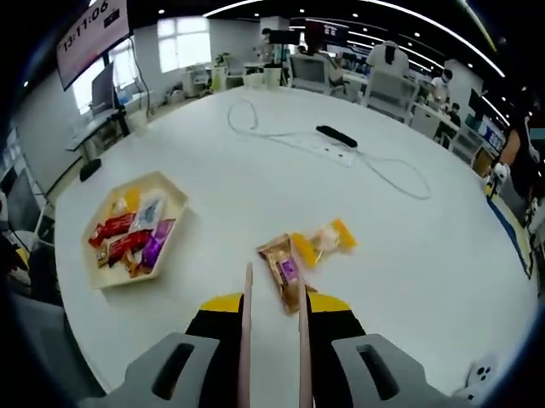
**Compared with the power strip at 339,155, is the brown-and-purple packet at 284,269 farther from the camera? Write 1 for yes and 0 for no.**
0

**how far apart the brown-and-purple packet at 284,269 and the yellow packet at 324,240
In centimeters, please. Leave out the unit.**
5.8

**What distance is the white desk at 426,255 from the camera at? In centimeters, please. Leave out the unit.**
20.1

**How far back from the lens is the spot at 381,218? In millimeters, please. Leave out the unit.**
246

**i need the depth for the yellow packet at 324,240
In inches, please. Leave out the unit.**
7.9

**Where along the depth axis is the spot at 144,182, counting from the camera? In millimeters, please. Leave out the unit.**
254

